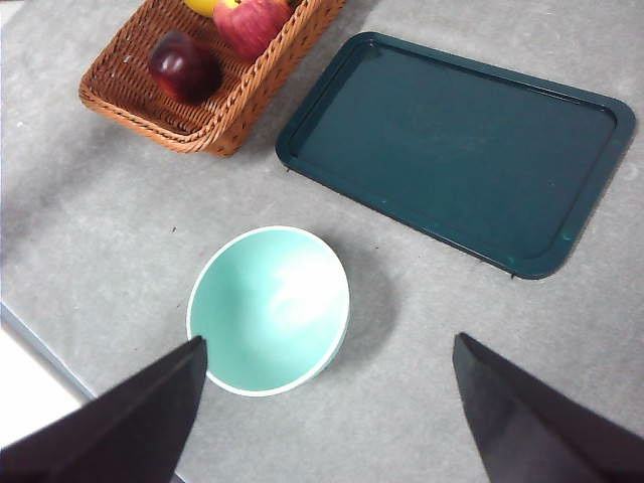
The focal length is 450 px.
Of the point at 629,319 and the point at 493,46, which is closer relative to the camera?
the point at 629,319

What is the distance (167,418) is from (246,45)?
40.8 centimetres

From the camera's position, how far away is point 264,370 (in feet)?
1.12

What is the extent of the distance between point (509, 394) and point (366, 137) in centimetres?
34.4

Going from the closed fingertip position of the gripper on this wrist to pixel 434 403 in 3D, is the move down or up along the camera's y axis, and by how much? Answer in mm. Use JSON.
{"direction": "down", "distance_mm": 82}

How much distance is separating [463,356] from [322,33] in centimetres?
44.4

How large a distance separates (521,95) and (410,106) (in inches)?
3.66

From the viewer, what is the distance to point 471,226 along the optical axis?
1.150 ft

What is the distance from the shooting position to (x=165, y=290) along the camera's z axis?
16.08 inches

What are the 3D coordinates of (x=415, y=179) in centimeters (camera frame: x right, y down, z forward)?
(7.1, -5.1, 38.0)

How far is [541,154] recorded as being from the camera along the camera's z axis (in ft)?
1.18

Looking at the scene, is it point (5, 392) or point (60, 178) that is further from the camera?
point (60, 178)

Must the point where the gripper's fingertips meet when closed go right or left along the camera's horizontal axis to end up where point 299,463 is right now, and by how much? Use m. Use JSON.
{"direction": "left", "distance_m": 0.023}

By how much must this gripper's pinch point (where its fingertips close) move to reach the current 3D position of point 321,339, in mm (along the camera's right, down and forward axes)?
(-8, 48, 228)

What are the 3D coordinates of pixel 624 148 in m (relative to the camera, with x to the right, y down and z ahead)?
(0.220, -0.069, 0.340)

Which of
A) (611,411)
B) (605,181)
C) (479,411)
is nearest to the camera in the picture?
(479,411)

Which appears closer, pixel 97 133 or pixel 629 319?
pixel 629 319

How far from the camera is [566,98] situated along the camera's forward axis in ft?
1.22

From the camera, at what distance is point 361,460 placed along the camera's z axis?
1.018 feet

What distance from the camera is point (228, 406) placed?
35.1cm

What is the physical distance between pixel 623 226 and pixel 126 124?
0.42 metres

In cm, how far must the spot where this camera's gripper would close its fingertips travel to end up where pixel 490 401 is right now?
4.2

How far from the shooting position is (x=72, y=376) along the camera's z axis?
1.313 ft

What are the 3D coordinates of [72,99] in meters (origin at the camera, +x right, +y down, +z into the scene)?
(-0.311, -0.171, 0.552)

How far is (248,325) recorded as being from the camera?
369mm

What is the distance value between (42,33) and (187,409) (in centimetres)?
71.5

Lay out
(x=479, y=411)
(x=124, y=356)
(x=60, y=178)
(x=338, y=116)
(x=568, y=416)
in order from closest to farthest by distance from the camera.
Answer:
(x=568, y=416) → (x=479, y=411) → (x=124, y=356) → (x=338, y=116) → (x=60, y=178)
